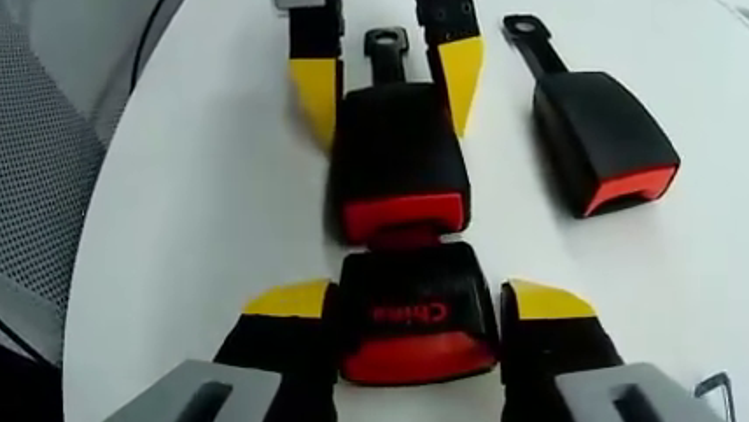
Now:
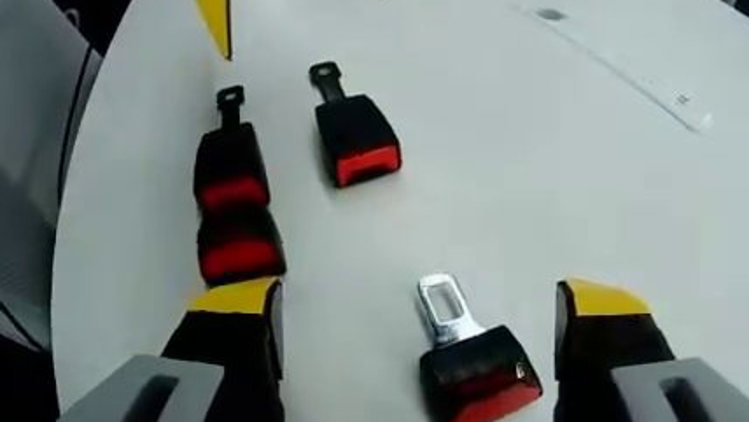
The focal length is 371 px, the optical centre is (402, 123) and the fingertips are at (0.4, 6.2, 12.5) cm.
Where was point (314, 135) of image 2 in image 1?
[531, 113]
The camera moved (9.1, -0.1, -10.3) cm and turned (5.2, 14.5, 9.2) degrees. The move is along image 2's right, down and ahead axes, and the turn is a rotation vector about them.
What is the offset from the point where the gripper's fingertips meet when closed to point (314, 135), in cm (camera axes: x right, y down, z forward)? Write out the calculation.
In image 1: (531, 113)
Lens distortion: small
Corrected for the turn = (531, 113) rotated by (-5.2, -14.5, -9.2) degrees = (432, 134)
Parallax in x = 432 - 314 = 118 px
Pixels from centre = 432 - 402 = 30 px
Depth = (focal length * move right - pixels from centre * move ahead) / parallax = (371 * 9.1 - 30 * (-10.3)) / 118 = (3376.1 - (-309)) / 118 = 3685.1 / 118 = 31.2 cm
Right of the camera ≈ -7.6 cm
Down from the camera ≈ 1.0 cm
From the fingertips = (right, down, depth) - fingertips = (-7.6, 1.0, 31.2) - (0.4, 6.2, 12.5) = (-8.0, -5.2, 18.7) cm
Between the fingers? no
